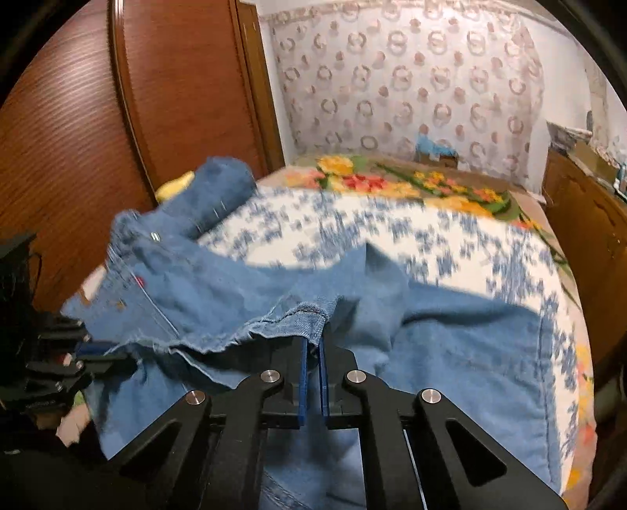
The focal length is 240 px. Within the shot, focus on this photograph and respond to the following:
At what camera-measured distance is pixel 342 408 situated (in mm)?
69

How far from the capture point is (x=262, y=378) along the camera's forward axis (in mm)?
79

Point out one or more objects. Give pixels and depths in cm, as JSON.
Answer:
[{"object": "blue-and-white quilt", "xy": [451, 235], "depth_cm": 28.9}]

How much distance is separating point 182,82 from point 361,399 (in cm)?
115.2

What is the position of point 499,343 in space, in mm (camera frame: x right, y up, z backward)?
(162, -65, -159)

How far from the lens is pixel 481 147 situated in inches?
52.96

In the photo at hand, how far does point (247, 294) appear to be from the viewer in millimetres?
220

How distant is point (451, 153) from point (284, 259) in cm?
173.0

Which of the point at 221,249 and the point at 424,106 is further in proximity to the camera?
the point at 424,106

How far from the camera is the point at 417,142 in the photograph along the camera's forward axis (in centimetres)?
159.9

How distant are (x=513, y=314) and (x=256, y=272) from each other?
0.26m

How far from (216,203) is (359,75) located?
5.974 feet

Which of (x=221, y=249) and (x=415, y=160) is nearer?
(x=221, y=249)

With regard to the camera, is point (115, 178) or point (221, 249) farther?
point (115, 178)

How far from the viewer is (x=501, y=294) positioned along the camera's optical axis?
8.13 inches

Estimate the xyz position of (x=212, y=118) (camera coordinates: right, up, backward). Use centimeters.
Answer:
(-45.4, 68.3, -89.4)

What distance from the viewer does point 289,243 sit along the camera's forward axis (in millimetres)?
322

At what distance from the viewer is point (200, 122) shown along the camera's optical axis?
2.785ft
